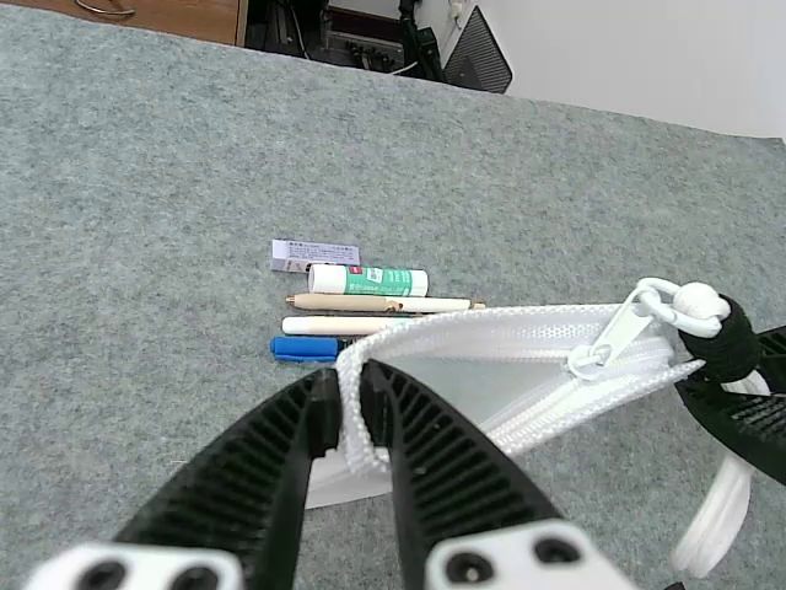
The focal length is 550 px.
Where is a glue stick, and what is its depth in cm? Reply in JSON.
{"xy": [366, 279], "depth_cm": 34.7}
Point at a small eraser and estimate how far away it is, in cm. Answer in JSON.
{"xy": [300, 253], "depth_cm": 34.5}
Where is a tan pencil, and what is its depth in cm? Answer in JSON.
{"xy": [381, 302], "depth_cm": 34.5}
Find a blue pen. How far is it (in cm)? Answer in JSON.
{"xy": [305, 348], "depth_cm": 31.5}
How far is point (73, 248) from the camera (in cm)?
30.8
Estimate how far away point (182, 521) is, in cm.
8.4
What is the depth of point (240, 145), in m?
0.370
